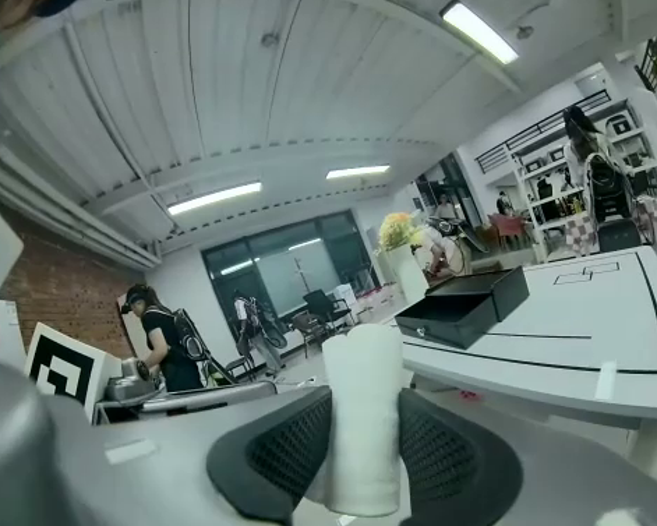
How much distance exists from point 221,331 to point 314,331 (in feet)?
6.272

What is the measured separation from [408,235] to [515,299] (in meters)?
0.406

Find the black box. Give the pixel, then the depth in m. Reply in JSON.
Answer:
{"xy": [465, 306], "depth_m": 0.436}

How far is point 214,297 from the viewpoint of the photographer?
399.1 centimetres

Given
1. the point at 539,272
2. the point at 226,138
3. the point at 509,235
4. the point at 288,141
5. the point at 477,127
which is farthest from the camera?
the point at 509,235

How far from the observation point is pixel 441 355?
0.337 meters

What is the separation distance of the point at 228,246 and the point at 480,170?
30.583 feet

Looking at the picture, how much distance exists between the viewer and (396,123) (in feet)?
9.541

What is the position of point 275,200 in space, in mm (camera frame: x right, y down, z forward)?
(-1066, -1249, 4210)

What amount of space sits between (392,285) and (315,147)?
9.969 feet

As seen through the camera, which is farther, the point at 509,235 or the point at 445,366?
the point at 509,235

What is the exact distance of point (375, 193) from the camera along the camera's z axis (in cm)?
517.5

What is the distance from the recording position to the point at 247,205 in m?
3.982

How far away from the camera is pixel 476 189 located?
6.719 metres

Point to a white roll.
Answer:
(364, 357)

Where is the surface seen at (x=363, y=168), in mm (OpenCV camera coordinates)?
(532, -1570, 3327)

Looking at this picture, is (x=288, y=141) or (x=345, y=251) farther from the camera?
(x=345, y=251)

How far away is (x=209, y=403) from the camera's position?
127mm

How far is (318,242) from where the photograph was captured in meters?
4.987
